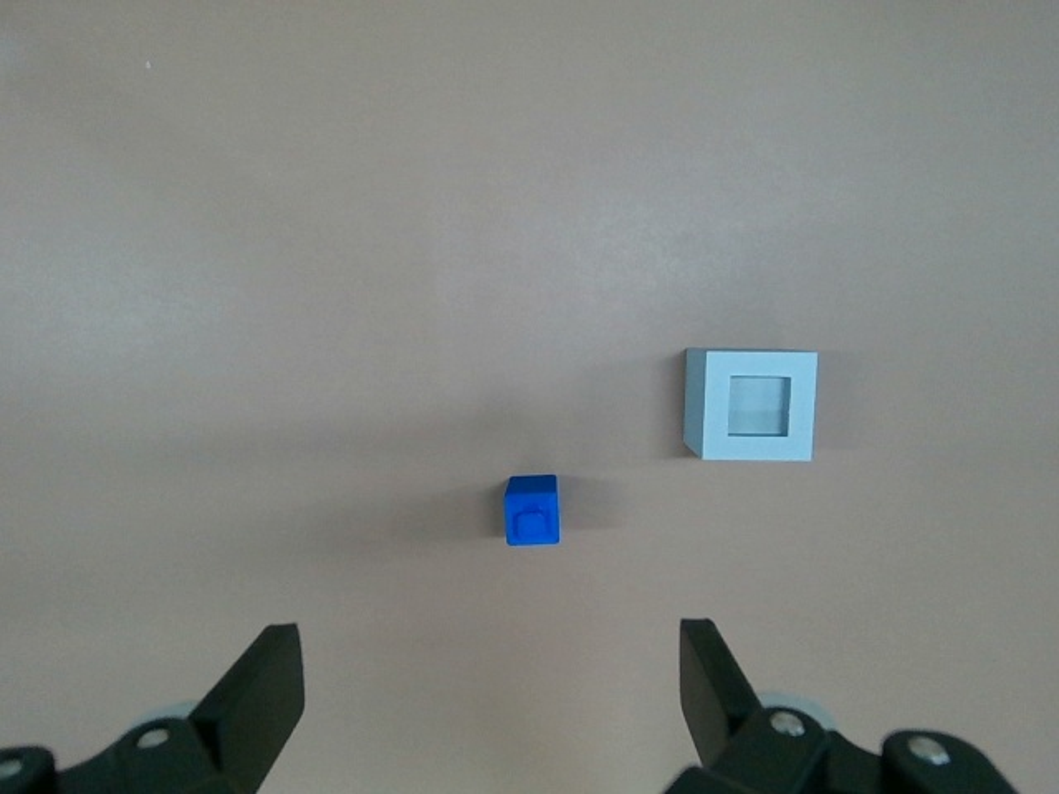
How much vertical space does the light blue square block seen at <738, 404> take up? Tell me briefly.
It stands 0.079 m high.
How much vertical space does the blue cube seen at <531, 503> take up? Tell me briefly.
It's 0.079 m tall.
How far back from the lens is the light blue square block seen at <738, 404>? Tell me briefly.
It's 0.535 m away.
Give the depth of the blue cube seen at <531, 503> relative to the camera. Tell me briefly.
About 0.542 m from the camera.
